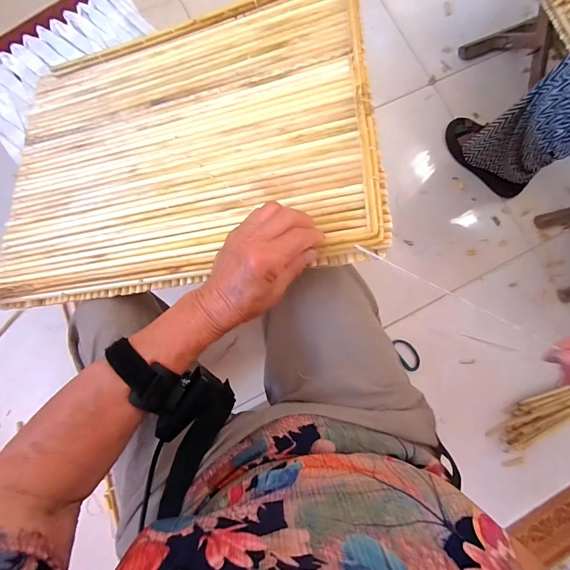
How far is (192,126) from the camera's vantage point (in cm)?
42.1

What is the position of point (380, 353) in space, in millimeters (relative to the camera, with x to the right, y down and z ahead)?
(108, 77, 397)

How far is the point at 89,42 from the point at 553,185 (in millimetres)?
1019

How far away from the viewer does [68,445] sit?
25.3 cm

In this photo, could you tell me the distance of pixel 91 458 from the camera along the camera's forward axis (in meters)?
0.265

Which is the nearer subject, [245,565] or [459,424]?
[245,565]

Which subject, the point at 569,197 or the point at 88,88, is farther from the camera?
the point at 569,197

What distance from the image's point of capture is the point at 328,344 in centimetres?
37.7

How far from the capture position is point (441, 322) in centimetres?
80.5

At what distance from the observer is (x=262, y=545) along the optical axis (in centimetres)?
20.5

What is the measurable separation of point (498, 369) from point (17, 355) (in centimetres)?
106.6

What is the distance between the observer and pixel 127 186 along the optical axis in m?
0.424

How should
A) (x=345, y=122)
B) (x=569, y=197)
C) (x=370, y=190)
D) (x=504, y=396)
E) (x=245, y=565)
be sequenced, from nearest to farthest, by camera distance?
(x=245, y=565), (x=370, y=190), (x=345, y=122), (x=504, y=396), (x=569, y=197)

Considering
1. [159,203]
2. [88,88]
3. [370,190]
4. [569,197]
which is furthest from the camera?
[569,197]

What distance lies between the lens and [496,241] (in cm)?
83.8

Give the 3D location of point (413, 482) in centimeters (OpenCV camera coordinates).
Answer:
(8.7, 13.4, 24.0)

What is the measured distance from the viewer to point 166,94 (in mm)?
445

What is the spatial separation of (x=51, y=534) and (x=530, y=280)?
96.7cm

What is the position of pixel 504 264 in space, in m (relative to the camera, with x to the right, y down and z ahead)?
(0.521, -0.048, 0.835)

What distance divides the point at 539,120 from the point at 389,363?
522 millimetres

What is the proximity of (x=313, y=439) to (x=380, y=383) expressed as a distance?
3.86 inches

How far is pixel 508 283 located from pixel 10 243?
3.167 ft
